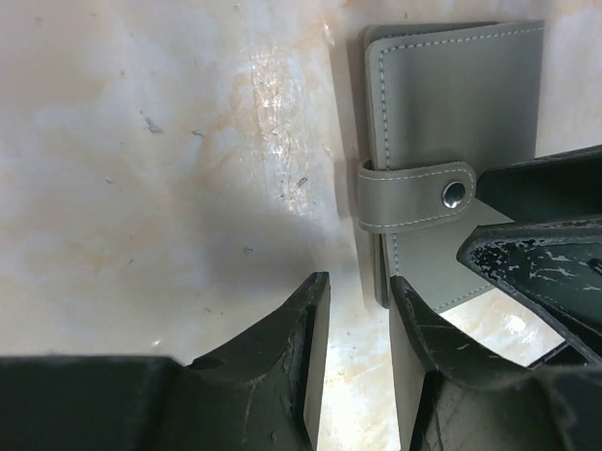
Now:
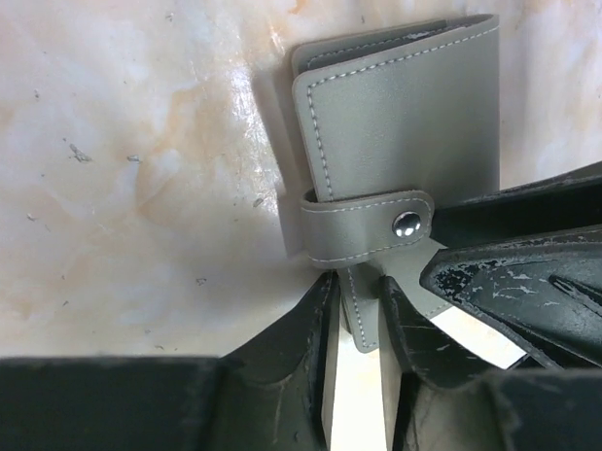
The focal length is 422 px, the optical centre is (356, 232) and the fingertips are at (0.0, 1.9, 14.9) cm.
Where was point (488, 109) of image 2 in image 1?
[530, 102]
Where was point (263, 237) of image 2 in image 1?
[306, 212]
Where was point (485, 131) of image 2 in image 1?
[526, 121]
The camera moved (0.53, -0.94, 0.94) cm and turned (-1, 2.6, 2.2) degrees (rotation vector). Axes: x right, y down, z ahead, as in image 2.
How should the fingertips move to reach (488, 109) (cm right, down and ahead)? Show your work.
In image 1: (530, 102)
Lens distortion: small
Corrected for the turn = (530, 102) rotated by (1, -2.6, -2.2) degrees = (504, 90)
Parallax in y = 90 - 109 = -19 px
Pixels from centre = 90 - 232 = -142 px
Depth = (focal length * move down - pixels from centre * move ahead) / parallax = (422 * (-0.94) - (-142) * 0.94) / (-19) = (-396.68 - (-133.48)) / (-19) = -263.2 / (-19) = 13.9 cm
Right of the camera = (x - centre x) * depth / focal length = (488 - 356) * 13.9 / 422 = 4.3 cm
Down from the camera = (y - centre y) * depth / focal length = (109 - 232) * 13.9 / 422 = -4.1 cm
Offset = (right, down, depth) - fingertips = (4.3, -4.1, 13.9) - (0.0, 1.9, 14.9) = (4.3, -6.0, -1.0) cm
Between the fingers? no
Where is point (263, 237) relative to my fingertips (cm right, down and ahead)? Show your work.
In image 1: (306, 212)
Lens distortion: small
Corrected for the turn = (306, 212) rotated by (1, -2.6, -2.2) degrees = (286, 207)
Parallax in y = 207 - 237 = -30 px
Pixels from centre = 207 - 232 = -25 px
Depth = (focal length * move down - pixels from centre * move ahead) / parallax = (422 * (-0.94) - (-25) * 0.94) / (-30) = (-396.68 - (-23.5)) / (-30) = -373.18 / (-30) = 12.4 cm
Right of the camera = (x - centre x) * depth / focal length = (263 - 356) * 12.4 / 422 = -2.7 cm
Down from the camera = (y - centre y) * depth / focal length = (237 - 232) * 12.4 / 422 = 0.1 cm
Offset = (right, down, depth) - fingertips = (-2.7, 0.1, 12.4) - (0.0, 1.9, 14.9) = (-2.7, -1.8, -2.5) cm
Between the fingers? no
